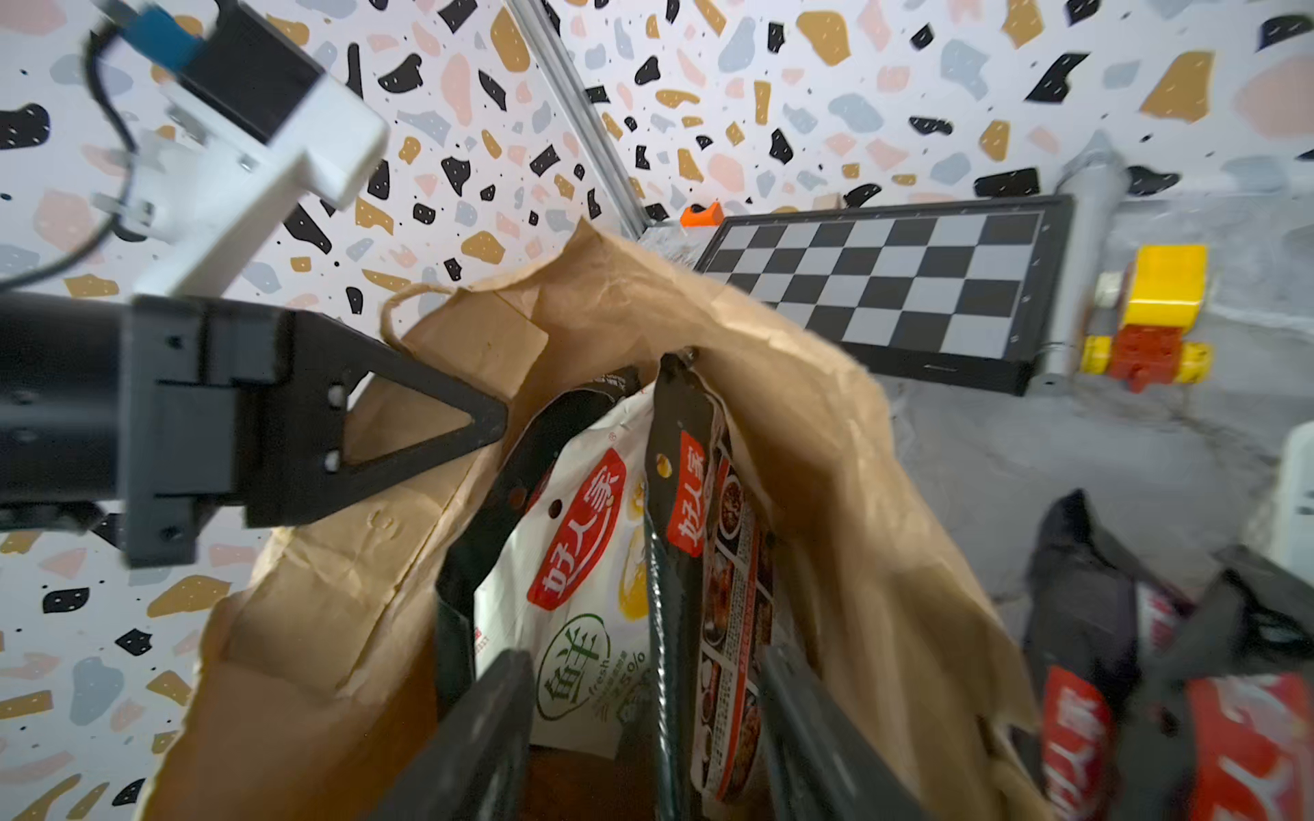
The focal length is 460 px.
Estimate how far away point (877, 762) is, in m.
0.063
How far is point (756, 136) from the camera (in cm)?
59.3
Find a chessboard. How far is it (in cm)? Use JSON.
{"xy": [924, 286], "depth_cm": 41.7}
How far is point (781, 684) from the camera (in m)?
0.080
